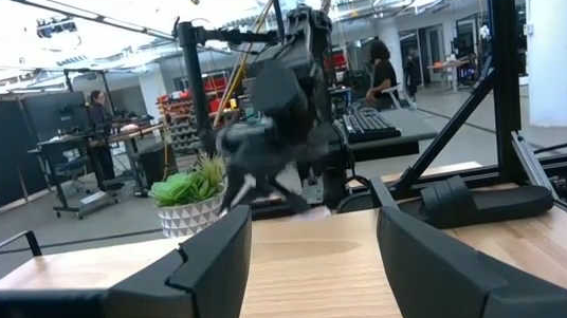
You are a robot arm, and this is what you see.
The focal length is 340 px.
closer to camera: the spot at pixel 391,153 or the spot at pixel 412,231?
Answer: Looking at the spot at pixel 391,153 and the spot at pixel 412,231, the camera sits closer to the spot at pixel 412,231.
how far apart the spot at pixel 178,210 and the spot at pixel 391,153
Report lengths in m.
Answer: Straight-line distance, the spot at pixel 178,210 to the spot at pixel 391,153: 0.717 m.
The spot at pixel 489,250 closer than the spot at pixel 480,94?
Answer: Yes.
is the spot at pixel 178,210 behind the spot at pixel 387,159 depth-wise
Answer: No.
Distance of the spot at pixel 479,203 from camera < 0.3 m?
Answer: No.
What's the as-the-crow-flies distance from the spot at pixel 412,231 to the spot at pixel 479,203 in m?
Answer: From the spot at pixel 412,231 to the spot at pixel 479,203 it is 0.618 m.
